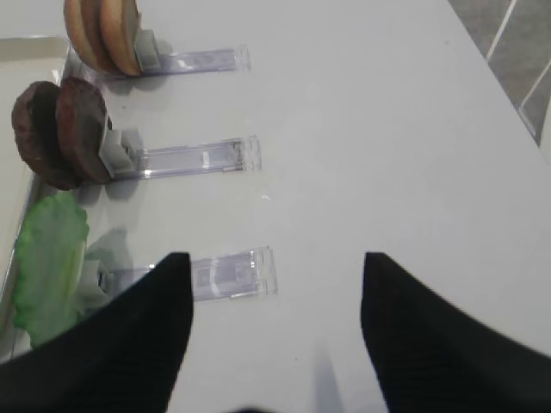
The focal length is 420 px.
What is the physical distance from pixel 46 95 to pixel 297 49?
283mm

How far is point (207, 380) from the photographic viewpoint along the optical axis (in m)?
0.30

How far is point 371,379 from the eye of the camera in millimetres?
296

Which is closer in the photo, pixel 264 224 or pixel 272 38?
pixel 264 224

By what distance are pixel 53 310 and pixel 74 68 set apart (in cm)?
31.2

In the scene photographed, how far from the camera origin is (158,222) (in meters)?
0.37

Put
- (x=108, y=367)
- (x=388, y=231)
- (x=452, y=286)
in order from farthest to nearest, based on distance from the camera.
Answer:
1. (x=388, y=231)
2. (x=452, y=286)
3. (x=108, y=367)

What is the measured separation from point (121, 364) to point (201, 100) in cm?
41.4

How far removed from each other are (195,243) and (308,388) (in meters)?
0.14

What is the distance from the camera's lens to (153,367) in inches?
3.45

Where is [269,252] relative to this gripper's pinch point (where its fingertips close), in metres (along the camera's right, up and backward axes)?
(-0.007, -0.025, -0.229)

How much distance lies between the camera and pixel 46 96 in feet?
1.13

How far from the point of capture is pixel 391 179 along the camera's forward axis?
395 mm

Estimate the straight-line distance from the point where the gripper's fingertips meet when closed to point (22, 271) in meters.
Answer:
0.18

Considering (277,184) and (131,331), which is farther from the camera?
(277,184)

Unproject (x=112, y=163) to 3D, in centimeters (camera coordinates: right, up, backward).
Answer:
(-15.0, 2.6, -38.2)

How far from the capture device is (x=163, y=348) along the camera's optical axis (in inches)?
3.69

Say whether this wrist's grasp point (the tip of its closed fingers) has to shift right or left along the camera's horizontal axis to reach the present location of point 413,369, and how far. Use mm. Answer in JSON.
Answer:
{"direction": "right", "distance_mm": 27}

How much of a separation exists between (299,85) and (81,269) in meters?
0.29

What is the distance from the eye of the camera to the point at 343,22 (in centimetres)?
53.8

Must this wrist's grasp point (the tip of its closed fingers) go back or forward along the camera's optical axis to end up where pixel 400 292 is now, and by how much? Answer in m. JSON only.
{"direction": "back", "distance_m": 0.030}

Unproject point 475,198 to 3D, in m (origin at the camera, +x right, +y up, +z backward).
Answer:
(0.179, -0.005, -0.383)

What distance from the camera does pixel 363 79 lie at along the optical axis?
47.6 cm

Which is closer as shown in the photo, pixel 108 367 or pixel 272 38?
pixel 108 367

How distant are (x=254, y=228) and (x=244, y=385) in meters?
0.12

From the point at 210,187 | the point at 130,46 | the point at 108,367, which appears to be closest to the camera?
the point at 108,367

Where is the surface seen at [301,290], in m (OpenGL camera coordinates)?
(0.019, -0.077, -0.333)
